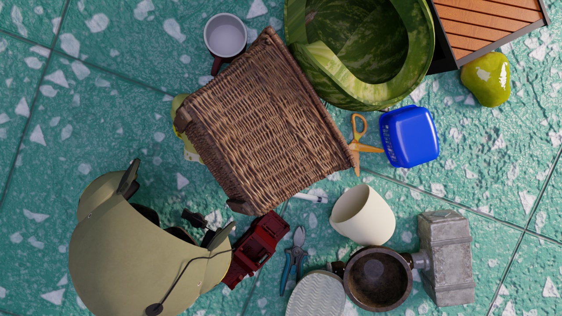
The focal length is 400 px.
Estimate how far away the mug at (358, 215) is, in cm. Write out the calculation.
Edges: (340, 195), (388, 240)
Physical span ≈ 12.5 cm
Span in pixels = √((388 − 340)² + (240 − 195)²) = 66 px
Depth = focal length × physical span ÷ span in pixels = 400 × 12.5 ÷ 66 = 75.8 cm
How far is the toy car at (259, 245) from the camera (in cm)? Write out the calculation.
Edges: (280, 217), (224, 283)
Physical span ≈ 16.7 cm
Span in pixels = √((280 − 224)² + (283 − 217)²) = 87 px
Depth = focal length × physical span ÷ span in pixels = 400 × 16.7 ÷ 87 = 76.8 cm
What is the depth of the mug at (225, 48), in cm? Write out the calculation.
Edges: (215, 14), (215, 75)
Physical span ≈ 10.8 cm
Span in pixels = 75 − 14 = 61 px
Depth = focal length × physical span ÷ span in pixels = 400 × 10.8 ÷ 61 = 70.8 cm
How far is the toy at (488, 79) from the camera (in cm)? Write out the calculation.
Edges: (490, 51), (490, 107)
Physical span ≈ 10.7 cm
Span in pixels = 107 − 51 = 56 px
Depth = focal length × physical span ÷ span in pixels = 400 × 10.7 ÷ 56 = 76.4 cm
